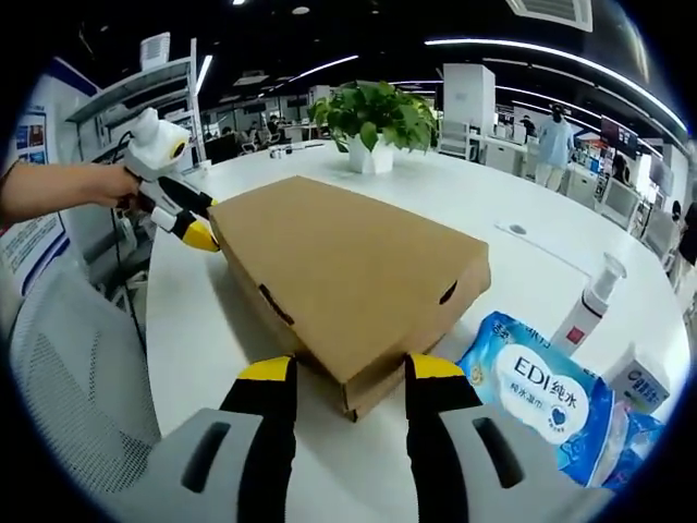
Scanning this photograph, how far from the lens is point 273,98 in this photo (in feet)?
16.83

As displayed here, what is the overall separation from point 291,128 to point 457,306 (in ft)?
20.46

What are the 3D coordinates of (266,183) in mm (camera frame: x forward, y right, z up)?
(659, -260, 231)

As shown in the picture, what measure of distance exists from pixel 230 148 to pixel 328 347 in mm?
2973

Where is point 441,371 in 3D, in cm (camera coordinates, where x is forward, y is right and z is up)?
(8.6, 4.0, -5.0)

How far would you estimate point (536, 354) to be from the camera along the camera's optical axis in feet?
0.43

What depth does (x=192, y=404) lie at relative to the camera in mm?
139

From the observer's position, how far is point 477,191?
536 millimetres

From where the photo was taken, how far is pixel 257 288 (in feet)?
0.43

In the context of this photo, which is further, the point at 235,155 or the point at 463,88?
the point at 463,88

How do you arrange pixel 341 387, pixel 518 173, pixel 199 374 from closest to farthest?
pixel 341 387, pixel 199 374, pixel 518 173

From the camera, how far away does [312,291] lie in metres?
0.12

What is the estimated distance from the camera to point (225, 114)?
4729 millimetres

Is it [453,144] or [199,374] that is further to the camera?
[453,144]

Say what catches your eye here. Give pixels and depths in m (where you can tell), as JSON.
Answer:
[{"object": "grey chair", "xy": [65, 360]}, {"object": "box", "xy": [349, 272], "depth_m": 0.137}, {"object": "potted plant", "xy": [376, 114], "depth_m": 0.516}, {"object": "small white carton", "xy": [640, 381]}, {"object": "blue wet-wipe pack", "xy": [539, 398]}, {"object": "white pump bottle", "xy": [588, 304]}]

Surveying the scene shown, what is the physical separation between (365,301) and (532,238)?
0.41m

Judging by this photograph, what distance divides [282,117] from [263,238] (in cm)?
687.0

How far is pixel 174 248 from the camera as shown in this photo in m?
0.37
